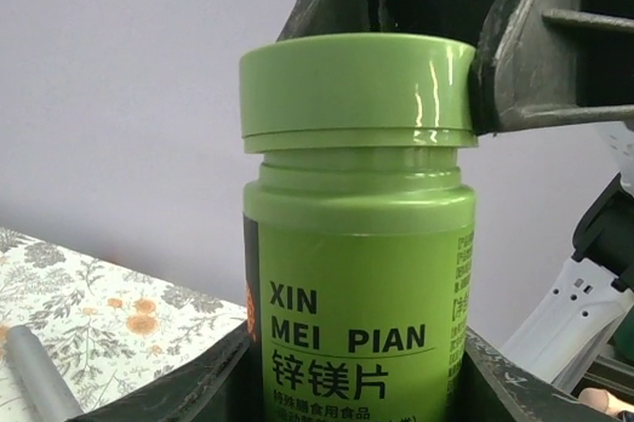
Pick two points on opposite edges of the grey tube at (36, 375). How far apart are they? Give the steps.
Physical size ≈ 3.8 cm
Opposite edges: (19, 384), (54, 367)
Size in the image = √((54 − 19)² + (384 − 367)²) = 39 px
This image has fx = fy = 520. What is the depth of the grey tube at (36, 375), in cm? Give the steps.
Distance from the camera = focal length × physical size ÷ size in the image = 520 × 3.8 ÷ 39 = 50.7 cm
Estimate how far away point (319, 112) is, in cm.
8.6
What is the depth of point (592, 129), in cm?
69.5
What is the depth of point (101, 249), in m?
0.82
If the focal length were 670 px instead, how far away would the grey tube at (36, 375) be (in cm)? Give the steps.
Distance from the camera = focal length × physical size ÷ size in the image = 670 × 3.8 ÷ 39 = 65.3 cm
